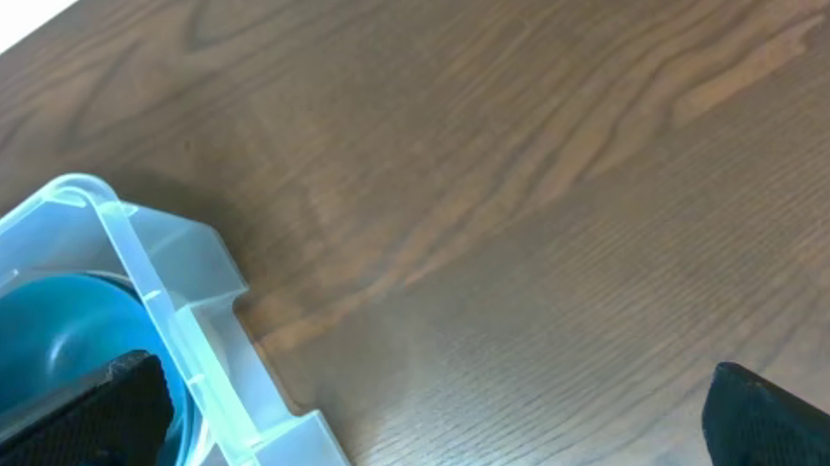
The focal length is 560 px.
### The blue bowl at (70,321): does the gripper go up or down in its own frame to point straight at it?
The gripper should go down.

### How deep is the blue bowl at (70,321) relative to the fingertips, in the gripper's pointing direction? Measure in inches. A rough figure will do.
About 10 in, forward only.

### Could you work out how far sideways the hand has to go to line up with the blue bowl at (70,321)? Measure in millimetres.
From here, 251 mm to the left.

